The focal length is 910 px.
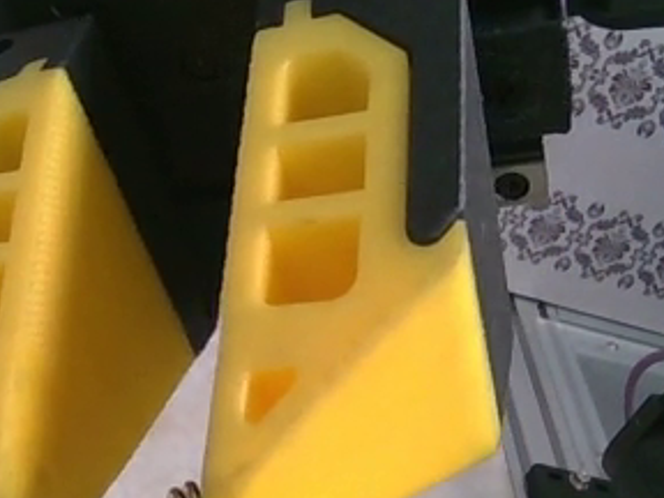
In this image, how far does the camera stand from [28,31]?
13.7 cm

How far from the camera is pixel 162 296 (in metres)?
0.15

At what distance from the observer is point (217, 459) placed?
0.09m

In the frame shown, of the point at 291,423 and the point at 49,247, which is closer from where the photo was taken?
the point at 291,423

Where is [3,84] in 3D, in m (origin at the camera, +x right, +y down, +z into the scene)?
(-0.046, -0.023, 0.125)

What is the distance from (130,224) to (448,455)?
0.201 ft

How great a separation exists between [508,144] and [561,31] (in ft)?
0.07

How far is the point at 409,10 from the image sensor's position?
11.0 cm

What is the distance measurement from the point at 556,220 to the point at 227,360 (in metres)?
0.72

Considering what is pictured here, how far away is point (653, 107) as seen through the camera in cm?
73.0

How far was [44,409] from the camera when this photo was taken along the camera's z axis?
10.4 centimetres

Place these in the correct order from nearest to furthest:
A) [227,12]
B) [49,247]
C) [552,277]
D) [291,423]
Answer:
[291,423] → [49,247] → [227,12] → [552,277]

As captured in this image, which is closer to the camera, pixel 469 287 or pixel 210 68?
pixel 469 287

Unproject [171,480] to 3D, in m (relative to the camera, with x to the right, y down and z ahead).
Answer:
(-0.093, 0.135, 0.516)

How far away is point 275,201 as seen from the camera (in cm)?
10.1

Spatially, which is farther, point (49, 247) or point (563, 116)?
point (563, 116)

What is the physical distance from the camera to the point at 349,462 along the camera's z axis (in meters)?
0.09

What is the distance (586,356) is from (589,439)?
0.11 meters

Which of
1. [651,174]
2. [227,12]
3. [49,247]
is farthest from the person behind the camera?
[651,174]

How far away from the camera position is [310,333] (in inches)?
3.61

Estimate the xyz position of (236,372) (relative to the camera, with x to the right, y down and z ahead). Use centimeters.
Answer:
(-1.0, 1.3, 9.1)
